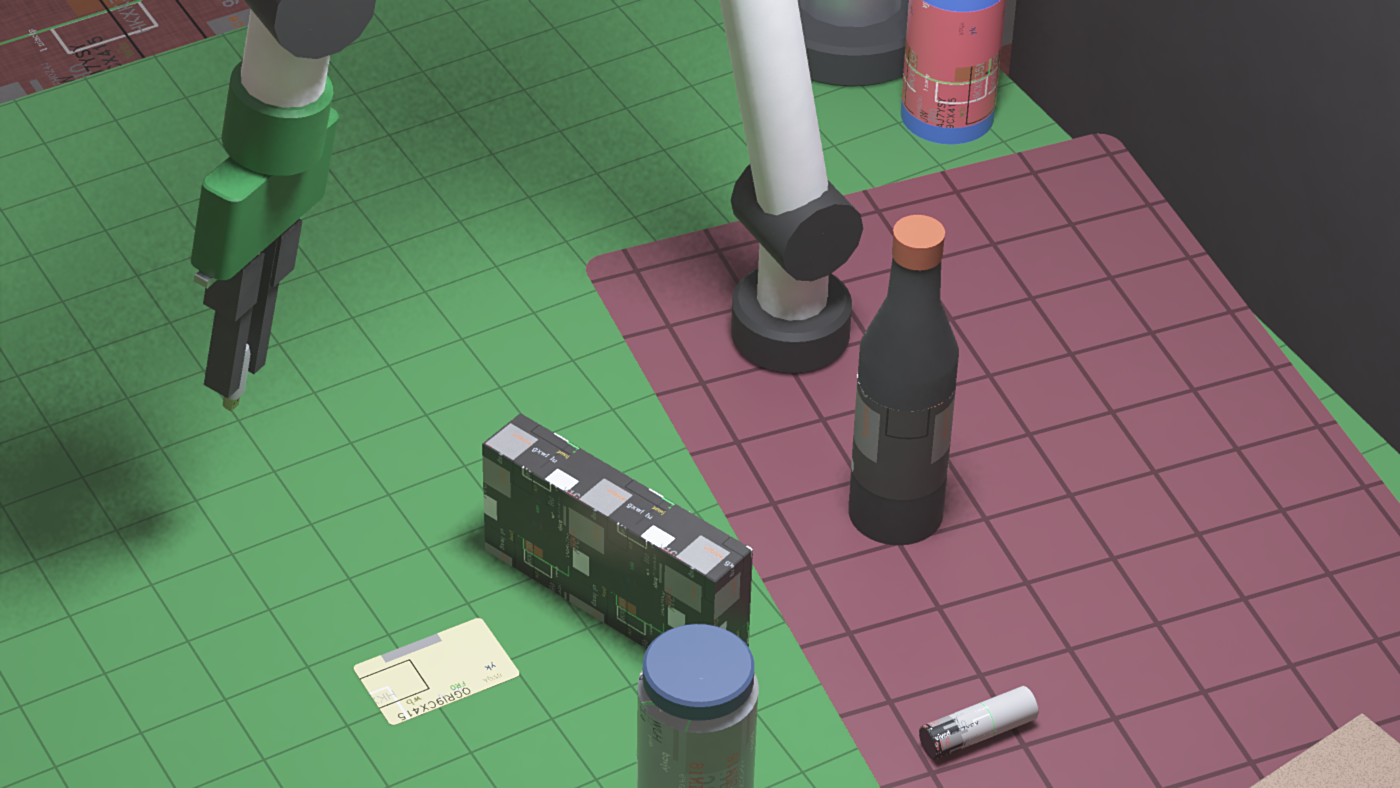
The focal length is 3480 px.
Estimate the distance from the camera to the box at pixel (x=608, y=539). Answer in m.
2.06 metres
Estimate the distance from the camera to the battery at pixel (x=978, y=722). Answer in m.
2.04 metres
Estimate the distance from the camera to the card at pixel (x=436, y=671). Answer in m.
2.08 metres
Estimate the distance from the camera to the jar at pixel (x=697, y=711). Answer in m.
1.88 metres
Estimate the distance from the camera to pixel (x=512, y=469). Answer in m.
2.09 metres
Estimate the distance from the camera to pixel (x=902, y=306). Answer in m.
2.05 metres
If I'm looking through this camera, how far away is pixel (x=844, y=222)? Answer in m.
2.21 metres
